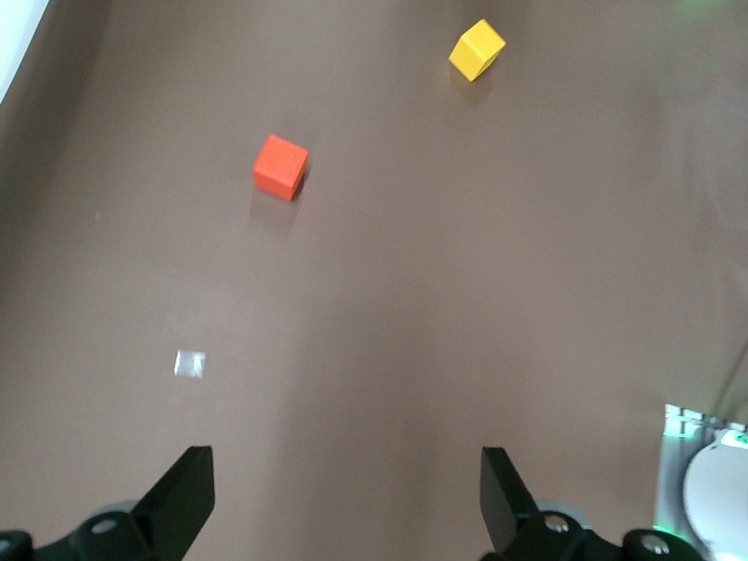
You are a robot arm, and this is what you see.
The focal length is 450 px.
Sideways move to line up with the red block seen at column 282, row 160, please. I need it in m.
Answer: 0.101m to the left.
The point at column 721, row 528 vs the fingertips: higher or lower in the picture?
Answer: In the picture, the point at column 721, row 528 appears lower than the fingertips.
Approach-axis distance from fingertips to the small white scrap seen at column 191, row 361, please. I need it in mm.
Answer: Approx. 339mm.
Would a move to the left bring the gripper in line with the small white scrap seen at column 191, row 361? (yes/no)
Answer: Yes.
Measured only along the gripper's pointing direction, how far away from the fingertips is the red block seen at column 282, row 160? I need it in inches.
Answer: The red block seen at column 282, row 160: 14.8in.
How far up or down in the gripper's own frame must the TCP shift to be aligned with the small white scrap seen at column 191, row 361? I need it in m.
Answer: You'd move 0.054m down.
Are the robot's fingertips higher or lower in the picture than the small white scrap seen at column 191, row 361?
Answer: In the picture, the robot's fingertips appear lower than the small white scrap seen at column 191, row 361.
